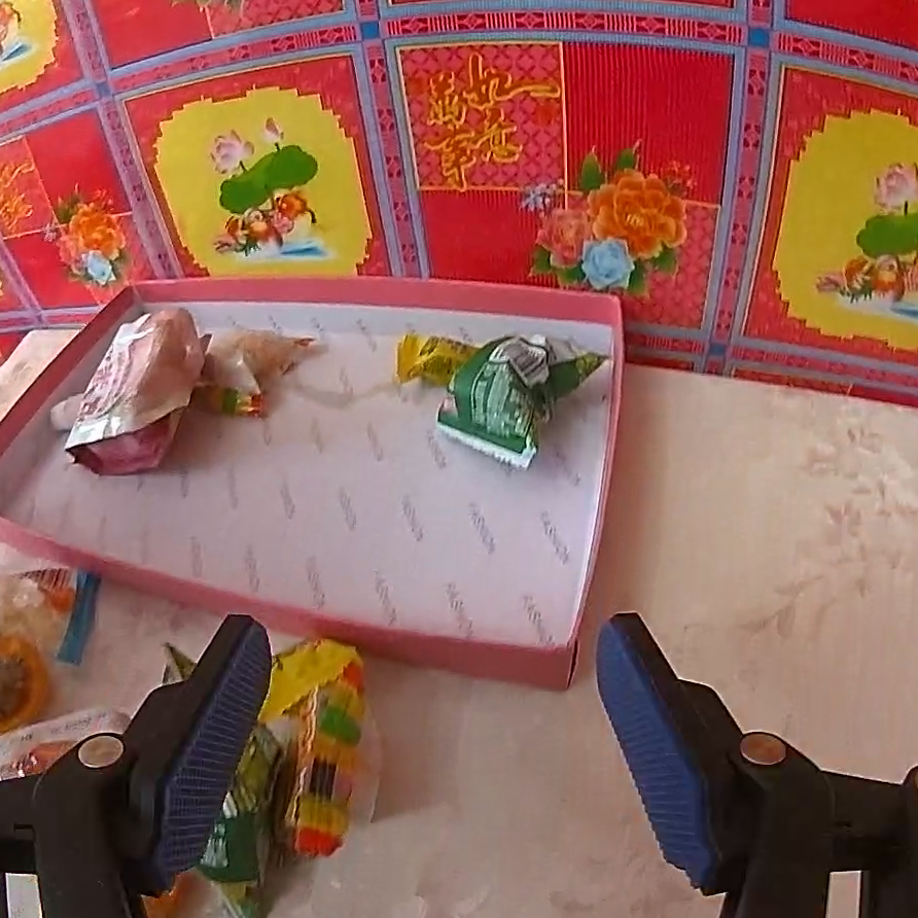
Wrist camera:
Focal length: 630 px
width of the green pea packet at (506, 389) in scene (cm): 5
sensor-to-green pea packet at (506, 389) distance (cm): 23
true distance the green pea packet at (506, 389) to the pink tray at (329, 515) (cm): 8
